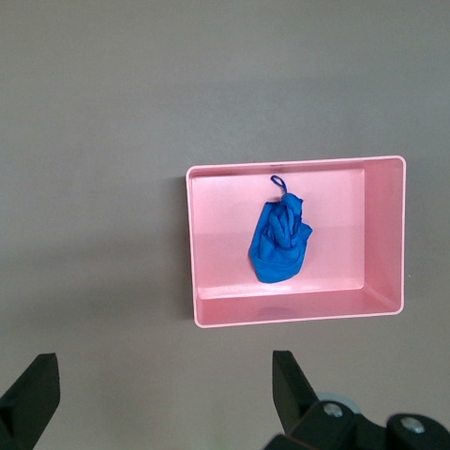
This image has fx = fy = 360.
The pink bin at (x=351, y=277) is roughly 32.9 cm across.
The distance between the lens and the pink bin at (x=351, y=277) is 63.6 cm.
